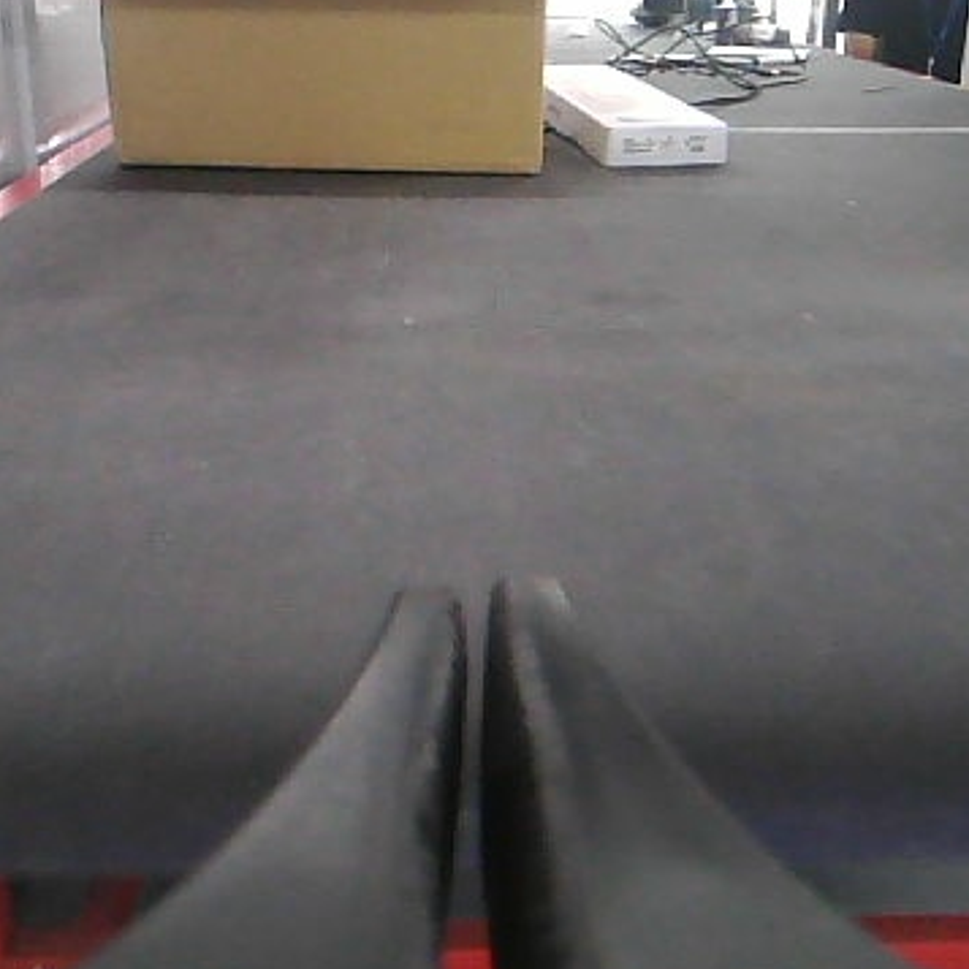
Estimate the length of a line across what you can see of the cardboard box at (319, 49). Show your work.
Real size ≈ 44.3 cm
Edges: (104, 45), (544, 55)
Size in pixels = √((544 - 104)² + (55 - 45)²) = 440 px
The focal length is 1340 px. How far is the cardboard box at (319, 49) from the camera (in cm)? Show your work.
Depth = focal length × real size / size in pixels = 1340 × 44.3 / 440 = 134.9 cm
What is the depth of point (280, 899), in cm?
7.0
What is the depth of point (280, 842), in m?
0.076
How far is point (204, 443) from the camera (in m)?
0.690
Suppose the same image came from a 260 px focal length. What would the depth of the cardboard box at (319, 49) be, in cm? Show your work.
Depth = focal length × real size / size in pixels = 260 × 44.3 / 440 = 26.2 cm
